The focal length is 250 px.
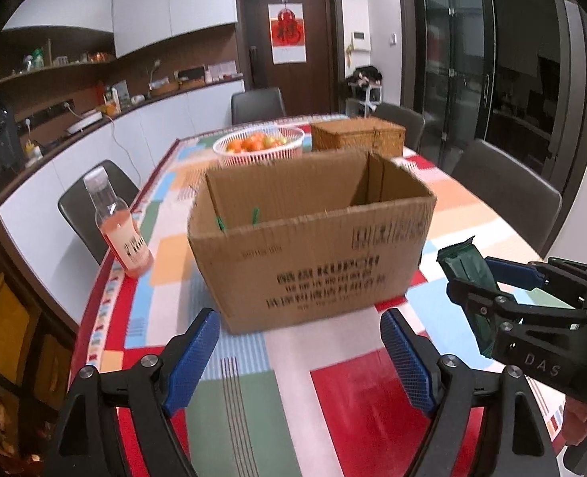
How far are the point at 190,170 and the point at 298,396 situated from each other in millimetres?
703

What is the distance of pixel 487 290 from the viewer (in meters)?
0.113

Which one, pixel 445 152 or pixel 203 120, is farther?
pixel 203 120

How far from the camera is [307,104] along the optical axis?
90.63 inches

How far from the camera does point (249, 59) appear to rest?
1.855 m

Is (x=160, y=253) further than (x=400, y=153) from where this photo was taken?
No

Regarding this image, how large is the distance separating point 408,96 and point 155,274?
2109 millimetres

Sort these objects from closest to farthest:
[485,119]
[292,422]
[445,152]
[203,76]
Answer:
[292,422], [485,119], [445,152], [203,76]

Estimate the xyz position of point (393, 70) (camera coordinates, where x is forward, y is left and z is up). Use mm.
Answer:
(1636, -850, 1465)

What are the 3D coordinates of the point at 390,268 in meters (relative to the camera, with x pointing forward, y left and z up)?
(0.250, -0.105, -0.032)

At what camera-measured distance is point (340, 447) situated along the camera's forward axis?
170 millimetres

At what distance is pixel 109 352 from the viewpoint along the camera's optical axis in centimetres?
25.0

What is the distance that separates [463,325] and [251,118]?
1.710 m

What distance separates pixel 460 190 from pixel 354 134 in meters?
0.308

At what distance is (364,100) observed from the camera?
6.351 feet

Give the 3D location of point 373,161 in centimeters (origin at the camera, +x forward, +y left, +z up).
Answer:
(31.3, -10.9, 10.6)

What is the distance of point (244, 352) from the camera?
0.858 feet

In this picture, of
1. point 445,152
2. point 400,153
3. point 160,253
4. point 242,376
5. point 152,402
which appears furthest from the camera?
point 445,152

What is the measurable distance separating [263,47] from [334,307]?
2.481 meters

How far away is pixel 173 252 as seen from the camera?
0.410 m

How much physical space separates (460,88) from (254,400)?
189.6 centimetres

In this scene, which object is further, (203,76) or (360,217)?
(203,76)

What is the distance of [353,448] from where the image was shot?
0.166m
